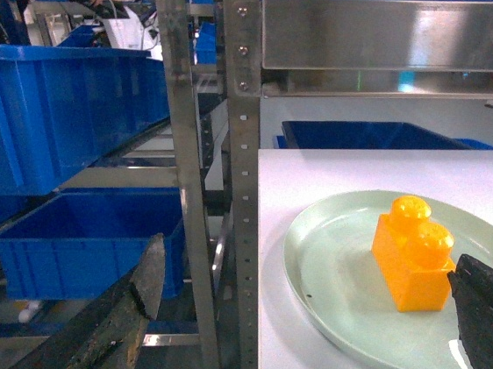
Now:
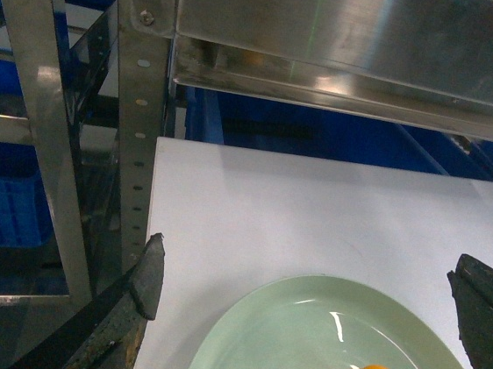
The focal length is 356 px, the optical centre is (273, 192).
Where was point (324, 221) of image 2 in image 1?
[383, 180]
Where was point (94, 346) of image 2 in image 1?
on the gripper
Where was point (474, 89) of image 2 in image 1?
[468, 60]
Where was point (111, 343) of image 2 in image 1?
on the gripper
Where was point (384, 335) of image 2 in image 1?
hidden
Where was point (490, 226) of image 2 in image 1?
out of view
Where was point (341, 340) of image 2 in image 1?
hidden
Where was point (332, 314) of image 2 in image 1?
hidden
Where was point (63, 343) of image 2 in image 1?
on the gripper
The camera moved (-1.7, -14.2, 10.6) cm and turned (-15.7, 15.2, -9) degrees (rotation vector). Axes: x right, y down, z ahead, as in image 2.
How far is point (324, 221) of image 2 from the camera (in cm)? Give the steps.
In image 1: (383, 180)
Lens distortion: small
Corrected for the turn = (383, 180) rotated by (15.7, -15.2, 9) degrees = (296, 92)
Parallax in y = 92 − 221 = -129 px
Pixels from centre = 92 − 192 = -100 px
Depth = (focal length × move down − pixels from centre × move ahead) / parallax = (356 × (-14.2) − (-100) × 10.6) / (-129) = (-5055.2 − (-1060)) / (-129) = -3995.2 / (-129) = 31.0 cm
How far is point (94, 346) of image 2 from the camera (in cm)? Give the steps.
In image 1: it moves with the camera, so can't triangulate
Depth by eye ≈ 6.7 cm
